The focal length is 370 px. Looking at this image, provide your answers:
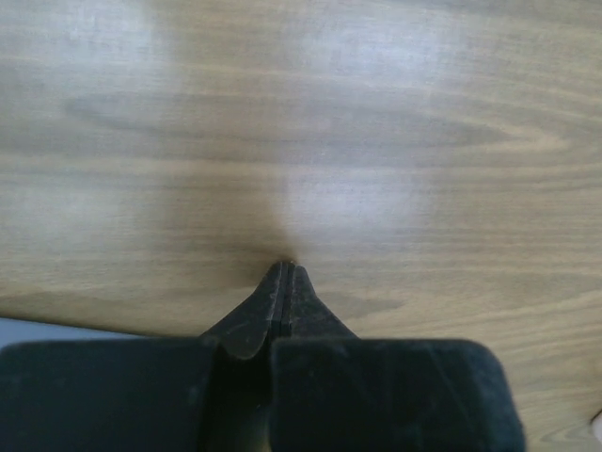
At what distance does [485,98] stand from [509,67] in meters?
0.013

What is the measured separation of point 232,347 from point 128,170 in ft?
0.258

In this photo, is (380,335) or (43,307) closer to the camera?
(43,307)

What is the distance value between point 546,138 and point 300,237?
0.108 m

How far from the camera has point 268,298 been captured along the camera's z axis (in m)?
0.103

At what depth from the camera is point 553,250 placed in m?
0.177

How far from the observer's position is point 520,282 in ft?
0.598

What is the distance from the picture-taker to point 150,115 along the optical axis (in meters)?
0.114

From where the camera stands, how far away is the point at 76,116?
11.0 cm

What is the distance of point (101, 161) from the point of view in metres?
0.117

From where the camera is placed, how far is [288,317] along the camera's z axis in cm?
9.0

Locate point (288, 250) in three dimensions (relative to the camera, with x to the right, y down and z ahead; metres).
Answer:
(-0.006, 0.008, 0.146)

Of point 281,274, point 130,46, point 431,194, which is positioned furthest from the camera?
point 431,194

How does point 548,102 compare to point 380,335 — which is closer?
point 548,102

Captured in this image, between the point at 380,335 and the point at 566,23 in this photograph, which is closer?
the point at 566,23

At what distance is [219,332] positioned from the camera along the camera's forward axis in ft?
0.263

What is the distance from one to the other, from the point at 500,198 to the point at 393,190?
0.051 meters

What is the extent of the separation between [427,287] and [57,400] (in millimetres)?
161

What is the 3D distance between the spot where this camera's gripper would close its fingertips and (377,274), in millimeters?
40

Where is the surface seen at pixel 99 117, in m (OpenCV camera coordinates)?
(-0.062, -0.035, 0.111)

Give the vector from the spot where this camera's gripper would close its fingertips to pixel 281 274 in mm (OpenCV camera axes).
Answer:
(-2, -1, -22)

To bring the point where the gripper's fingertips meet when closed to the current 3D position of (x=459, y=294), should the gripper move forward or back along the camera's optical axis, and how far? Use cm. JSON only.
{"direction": "forward", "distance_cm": 2.7}

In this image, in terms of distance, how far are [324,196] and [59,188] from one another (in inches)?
3.52

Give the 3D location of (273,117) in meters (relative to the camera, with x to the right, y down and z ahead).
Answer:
(-0.010, -0.038, 0.122)

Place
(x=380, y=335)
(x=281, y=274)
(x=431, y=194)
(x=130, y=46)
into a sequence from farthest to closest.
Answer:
1. (x=380, y=335)
2. (x=431, y=194)
3. (x=281, y=274)
4. (x=130, y=46)

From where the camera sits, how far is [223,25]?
0.108m

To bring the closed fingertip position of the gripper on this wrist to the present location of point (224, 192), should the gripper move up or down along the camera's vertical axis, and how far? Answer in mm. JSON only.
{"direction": "up", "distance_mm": 30}
